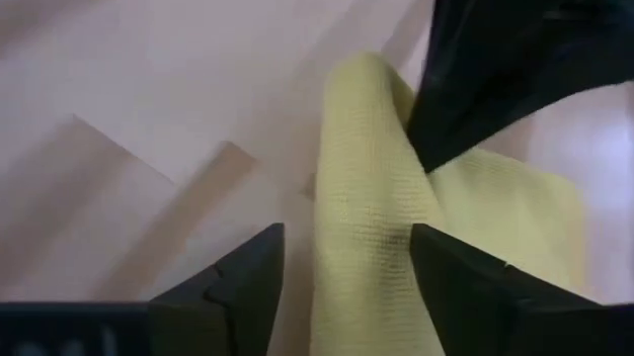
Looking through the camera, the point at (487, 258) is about 7.9 centimetres away.
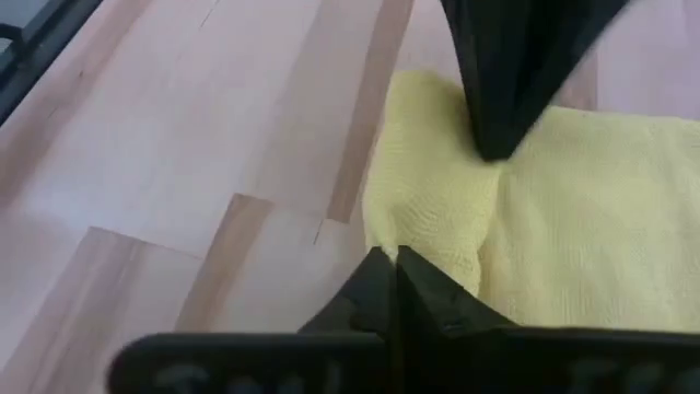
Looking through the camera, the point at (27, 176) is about 13.0 centimetres away.
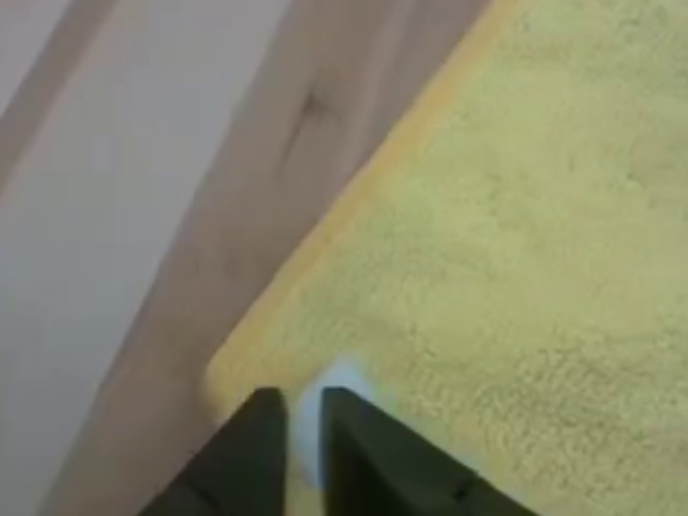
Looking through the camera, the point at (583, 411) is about 13.8 centimetres away.
